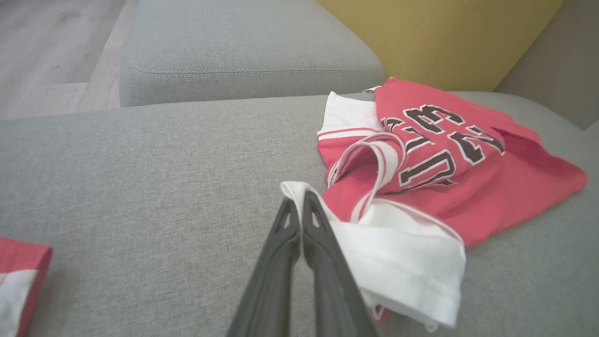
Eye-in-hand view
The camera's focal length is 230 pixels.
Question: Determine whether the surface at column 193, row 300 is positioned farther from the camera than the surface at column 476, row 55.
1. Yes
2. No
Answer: 2.

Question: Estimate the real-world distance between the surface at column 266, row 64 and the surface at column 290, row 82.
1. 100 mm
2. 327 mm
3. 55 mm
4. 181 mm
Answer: 3.

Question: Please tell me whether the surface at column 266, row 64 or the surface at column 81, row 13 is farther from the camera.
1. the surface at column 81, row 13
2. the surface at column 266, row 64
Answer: 1.

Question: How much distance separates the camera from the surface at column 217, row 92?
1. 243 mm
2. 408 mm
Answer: 2.

